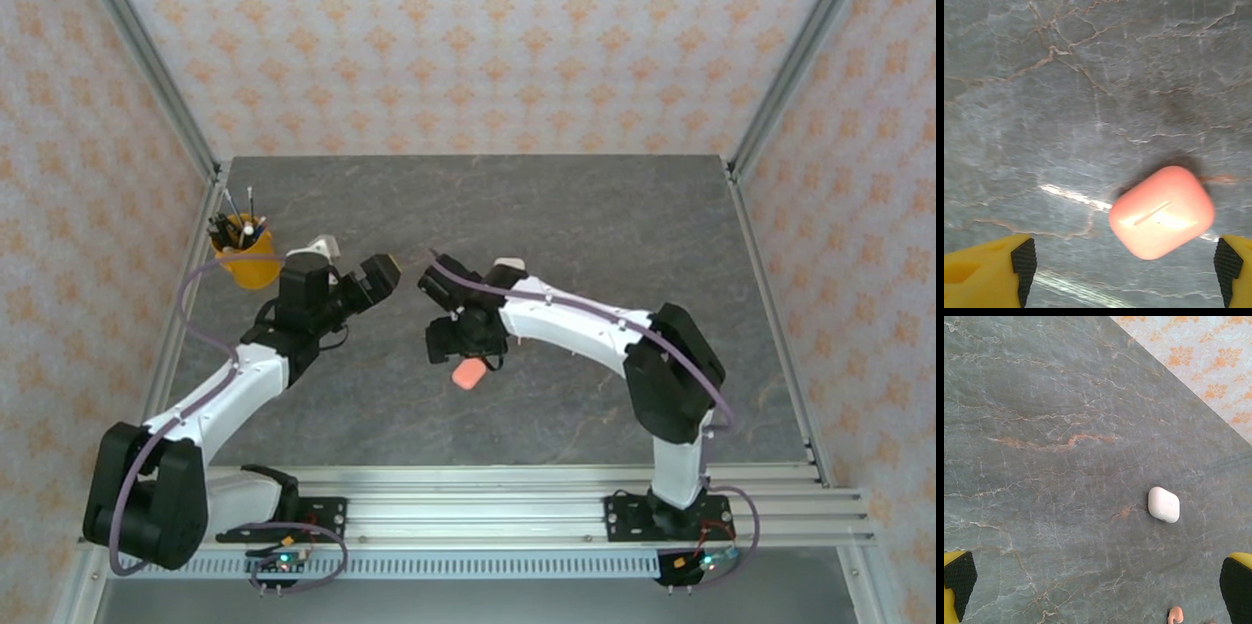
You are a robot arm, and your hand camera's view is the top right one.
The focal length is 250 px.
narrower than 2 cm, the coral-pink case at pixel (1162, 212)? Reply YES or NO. NO.
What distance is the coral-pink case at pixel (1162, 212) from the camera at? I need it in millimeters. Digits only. 140
